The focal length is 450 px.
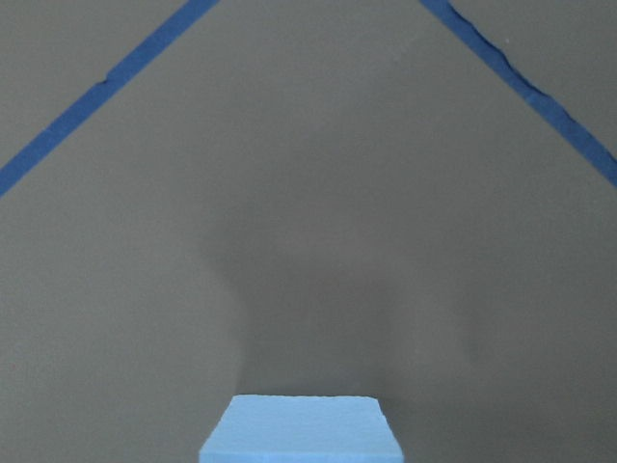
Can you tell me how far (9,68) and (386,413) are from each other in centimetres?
23.5

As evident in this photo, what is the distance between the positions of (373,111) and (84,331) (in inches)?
6.45

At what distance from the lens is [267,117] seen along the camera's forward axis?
0.675 feet

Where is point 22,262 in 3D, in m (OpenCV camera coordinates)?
(-0.130, 0.013, 0.202)

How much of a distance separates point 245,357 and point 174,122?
0.11 meters

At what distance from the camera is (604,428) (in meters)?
0.19

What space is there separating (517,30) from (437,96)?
49 millimetres

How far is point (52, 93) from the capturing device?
0.684ft

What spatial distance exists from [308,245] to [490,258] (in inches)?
3.21

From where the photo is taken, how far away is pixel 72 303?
20.1 cm

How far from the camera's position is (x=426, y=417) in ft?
0.64

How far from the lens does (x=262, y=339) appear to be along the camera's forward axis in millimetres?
198

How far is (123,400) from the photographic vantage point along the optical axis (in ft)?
0.65

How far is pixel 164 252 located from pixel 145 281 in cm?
1.5

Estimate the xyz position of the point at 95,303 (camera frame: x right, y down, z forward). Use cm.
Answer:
(-9.5, 3.1, 20.0)

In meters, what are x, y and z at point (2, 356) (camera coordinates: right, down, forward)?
(-0.137, 0.055, 0.199)

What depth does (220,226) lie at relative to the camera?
0.664 ft

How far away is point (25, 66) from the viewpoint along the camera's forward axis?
0.688ft
